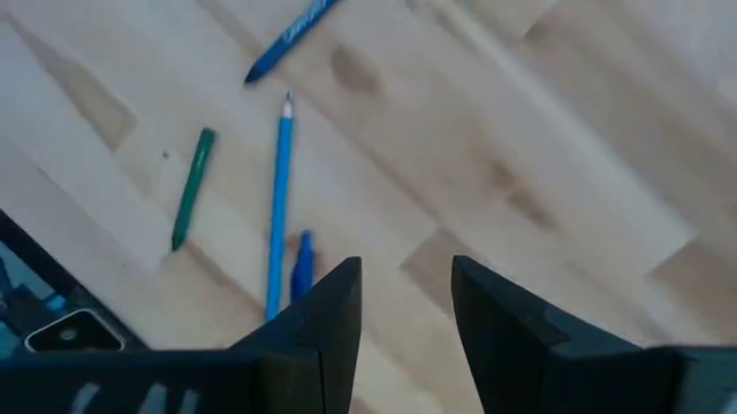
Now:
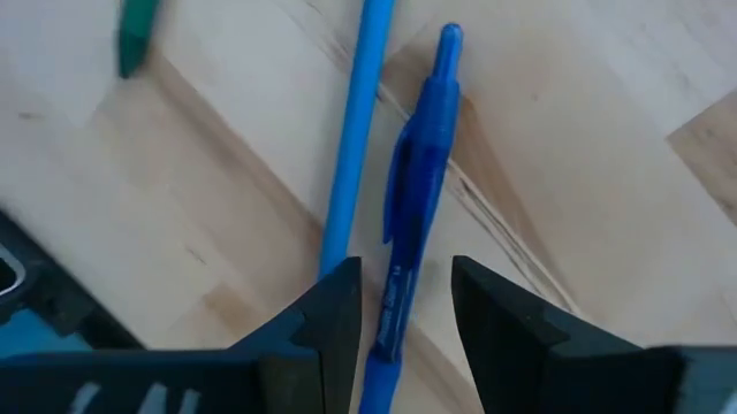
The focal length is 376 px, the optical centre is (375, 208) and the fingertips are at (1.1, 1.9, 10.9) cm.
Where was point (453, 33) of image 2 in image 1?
[306, 234]
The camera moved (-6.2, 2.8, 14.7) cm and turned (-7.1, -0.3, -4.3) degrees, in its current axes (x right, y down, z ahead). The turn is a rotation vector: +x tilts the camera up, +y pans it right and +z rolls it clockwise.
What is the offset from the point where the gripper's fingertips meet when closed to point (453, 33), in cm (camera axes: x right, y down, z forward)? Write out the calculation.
In image 1: (306, 234)
Lens distortion: small
Without the rotation = (306, 234) rotated by (7.1, 0.3, 4.3) degrees = (308, 182)
Shift in y = 182 − 33 = 149 px
Pixels from centre = 182 − 208 = -26 px
Depth = (focal length × move down − pixels from centre × move ahead) ÷ shift = (376 × 2.8 − (-26) × 14.7) ÷ 149 = (1052.8 − (-382.2)) ÷ 149 = 1435 ÷ 149 = 9.6 cm
Right of the camera = (x − centre x) × depth ÷ focal length = (453 − 375) × 9.6 ÷ 376 = 2.0 cm
Down from the camera = (y − centre y) × depth ÷ focal length = (33 − 208) × 9.6 ÷ 376 = -4.5 cm
Offset = (right, down, depth) − fingertips = (2.0, -4.5, 9.6) − (1.1, 1.9, 10.9) = (0.9, -6.4, -1.3) cm
Is that point where the fingertips would close? no
